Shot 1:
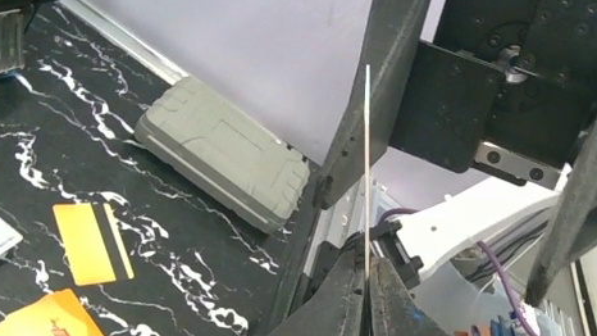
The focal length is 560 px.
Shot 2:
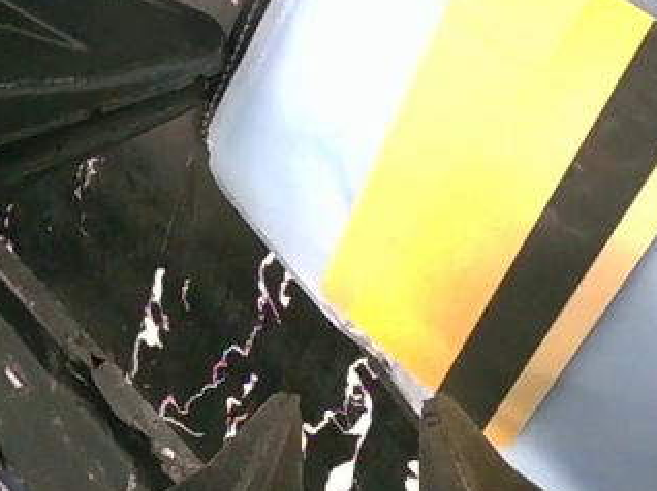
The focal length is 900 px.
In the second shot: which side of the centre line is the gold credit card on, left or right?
right
